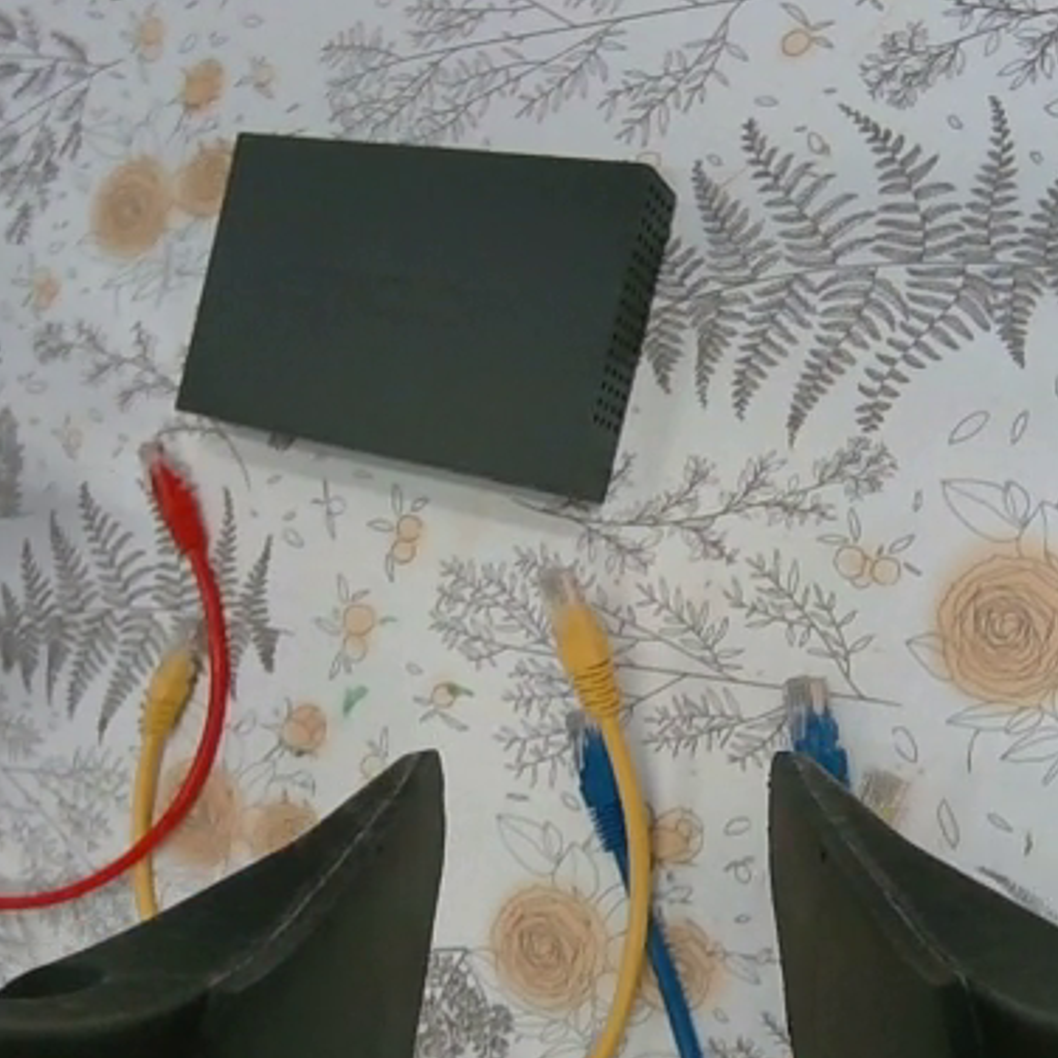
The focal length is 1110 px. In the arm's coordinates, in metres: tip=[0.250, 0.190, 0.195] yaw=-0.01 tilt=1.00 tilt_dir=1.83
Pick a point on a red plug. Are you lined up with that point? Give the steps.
Red plug: pixel (173, 488)
Going straight down, the gripper lands at: (856, 754)
Gap right in the image ≈ -0.246 m
Gap up in the image ≈ 0.095 m
Image right, in the arm's axes = (cos(yaw), sin(yaw)) = (cos(-0.01), sin(-0.01)) = (1.000, -0.010)
Image up, in the arm's axes = (-sin(yaw), cos(yaw)) = (0.010, 1.000)
Move = gap right × image right + gap up × image up = -0.246 × (1.000, -0.010) + 0.095 × (0.010, 1.000) = (-0.245, 0.097) m
Goal = tip + move = (0.250, 0.190) + (-0.245, 0.097) = (0.005, 0.287) m
Length of the move = √((-0.245)² + 0.097²) = 0.264 m
Lined up (within 0.02 m)? 0.264 ≥ 0.02, so no
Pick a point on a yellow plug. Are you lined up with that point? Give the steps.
Yellow plug: pixel (578, 642)
Going straight down, the gripper lands at: (856, 754)
Gap right in the image ≈ -0.081 m
Gap up in the image ≈ 0.032 m
Image right, in the arm's axes = (cos(yaw), sin(yaw)) = (cos(-0.01), sin(-0.01)) = (1.000, -0.010)
Image up, in the arm's axes = (-sin(yaw), cos(yaw)) = (0.010, 1.000)
Move = gap right × image right + gap up × image up = -0.081 × (1.000, -0.010) + 0.032 × (0.010, 1.000) = (-0.081, 0.033) m
Goal = tip + move = (0.250, 0.190) + (-0.081, 0.033) = (0.169, 0.223) m
Length of the move = √((-0.081)² + 0.033²) = 0.087 m
Lined up (within 0.02 m)? 0.087 ≥ 0.02, so no
